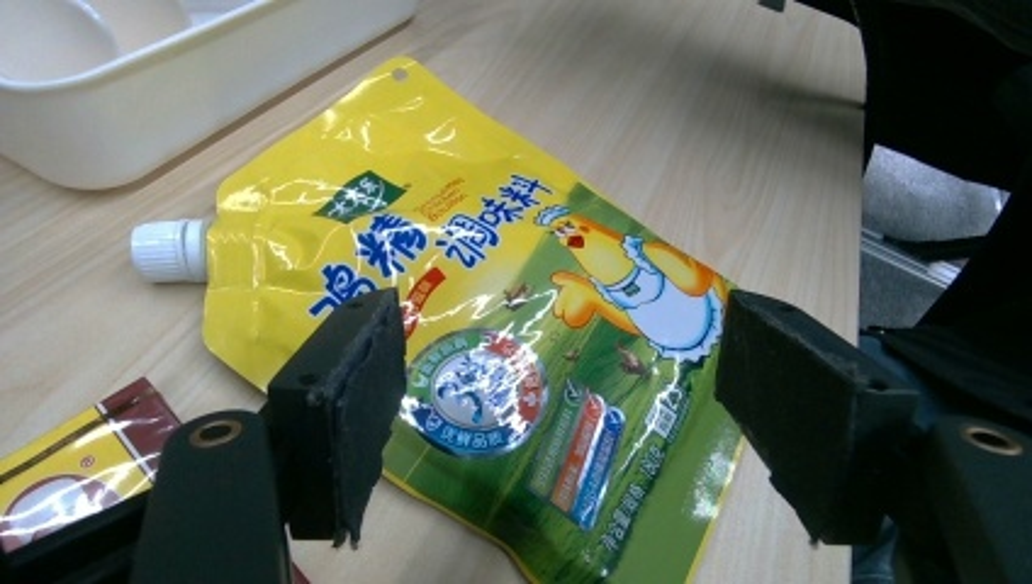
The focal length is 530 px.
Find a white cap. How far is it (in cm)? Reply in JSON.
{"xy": [169, 242], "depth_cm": 17.0}
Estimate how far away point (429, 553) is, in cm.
14.7
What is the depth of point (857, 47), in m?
0.42
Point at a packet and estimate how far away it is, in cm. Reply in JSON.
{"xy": [568, 439], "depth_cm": 15.2}
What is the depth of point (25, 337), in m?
0.16
